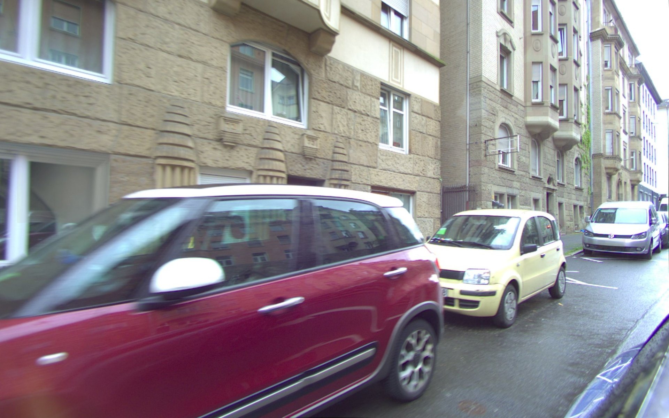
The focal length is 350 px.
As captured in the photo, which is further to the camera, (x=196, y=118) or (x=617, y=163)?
(x=617, y=163)

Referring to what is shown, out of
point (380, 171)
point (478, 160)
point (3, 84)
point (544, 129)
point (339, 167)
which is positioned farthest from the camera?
point (544, 129)

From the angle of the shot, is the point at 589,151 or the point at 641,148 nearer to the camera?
the point at 589,151

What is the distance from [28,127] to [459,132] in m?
13.4

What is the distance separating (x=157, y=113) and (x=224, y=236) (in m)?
3.62

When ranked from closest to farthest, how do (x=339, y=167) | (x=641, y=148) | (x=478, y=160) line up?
(x=339, y=167) < (x=478, y=160) < (x=641, y=148)

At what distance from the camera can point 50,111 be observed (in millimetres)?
4845

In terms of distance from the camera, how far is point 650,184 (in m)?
39.4

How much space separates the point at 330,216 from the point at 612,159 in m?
32.8

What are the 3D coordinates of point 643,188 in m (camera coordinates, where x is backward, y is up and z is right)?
(-36.56, 1.69, 33.14)

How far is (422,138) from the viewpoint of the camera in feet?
35.2

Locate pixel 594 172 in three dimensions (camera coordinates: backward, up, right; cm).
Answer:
(-2638, 238, 2015)

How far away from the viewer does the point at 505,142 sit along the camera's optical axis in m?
15.0

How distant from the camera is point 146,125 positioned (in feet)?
18.5

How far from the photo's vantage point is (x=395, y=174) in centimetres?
978

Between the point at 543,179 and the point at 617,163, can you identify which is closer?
the point at 543,179

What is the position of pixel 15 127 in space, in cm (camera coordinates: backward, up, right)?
(-461, 100, -420)

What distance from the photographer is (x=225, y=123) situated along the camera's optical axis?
254 inches

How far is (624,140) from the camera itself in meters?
27.8

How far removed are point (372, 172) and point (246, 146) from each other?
3.69 meters

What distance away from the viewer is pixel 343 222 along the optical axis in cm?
245

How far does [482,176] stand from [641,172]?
103ft

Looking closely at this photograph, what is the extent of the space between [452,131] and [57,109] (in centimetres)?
1316
